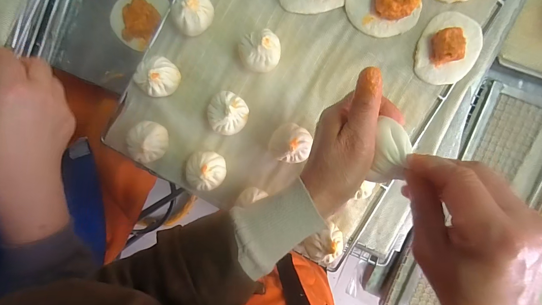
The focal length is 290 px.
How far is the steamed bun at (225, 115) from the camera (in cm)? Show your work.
Edge pixels: (227, 90), (227, 135)
Actual size: about 5.9 cm
Size in the image = 135 - 90 = 45 px
Distance from the camera = focal length * actual size / size in the image = 290 * 5.9 / 45 = 38.0 cm
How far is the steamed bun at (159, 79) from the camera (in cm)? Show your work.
Edge pixels: (141, 62), (174, 91)
Actual size: about 5.8 cm
Size in the image = sqrt((174 - 141)^2 + (91 - 62)^2) = 44 px
Distance from the camera = focal length * actual size / size in the image = 290 * 5.8 / 44 = 38.2 cm
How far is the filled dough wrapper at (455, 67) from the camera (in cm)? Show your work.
Edge pixels: (447, 11), (447, 84)
Actual size: about 9.5 cm
Size in the image = 84 - 11 = 73 px
Distance from the camera = focal length * actual size / size in the image = 290 * 9.5 / 73 = 37.7 cm
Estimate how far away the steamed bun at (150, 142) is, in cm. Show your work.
Edge pixels: (146, 120), (146, 164)
Actual size: about 5.8 cm
Size in the image = 164 - 120 = 44 px
Distance from the camera = focal length * actual size / size in the image = 290 * 5.8 / 44 = 38.2 cm
